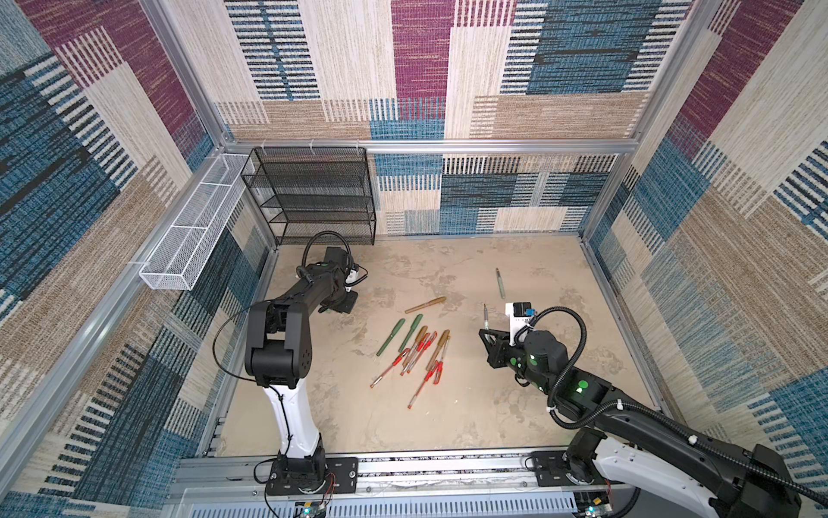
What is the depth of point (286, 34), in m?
0.747
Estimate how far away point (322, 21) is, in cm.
72.7
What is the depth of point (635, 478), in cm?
57.5
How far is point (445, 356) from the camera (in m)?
0.932
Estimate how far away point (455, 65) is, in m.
0.805
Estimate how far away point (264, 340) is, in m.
0.557
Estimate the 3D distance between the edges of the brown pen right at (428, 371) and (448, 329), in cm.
13.5
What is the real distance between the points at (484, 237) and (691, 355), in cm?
70.1
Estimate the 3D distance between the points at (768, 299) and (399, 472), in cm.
82.9
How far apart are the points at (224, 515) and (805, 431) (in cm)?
113.0
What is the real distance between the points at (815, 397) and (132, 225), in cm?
128.2
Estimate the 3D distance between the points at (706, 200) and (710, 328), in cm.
29.0
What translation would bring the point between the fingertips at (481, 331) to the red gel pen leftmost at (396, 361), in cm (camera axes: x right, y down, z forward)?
-21.4, 11.3, 13.9
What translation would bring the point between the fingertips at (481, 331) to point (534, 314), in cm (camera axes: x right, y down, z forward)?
8.6, -5.7, -11.5
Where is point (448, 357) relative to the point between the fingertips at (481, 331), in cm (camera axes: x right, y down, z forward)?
-6.5, 10.3, 15.1
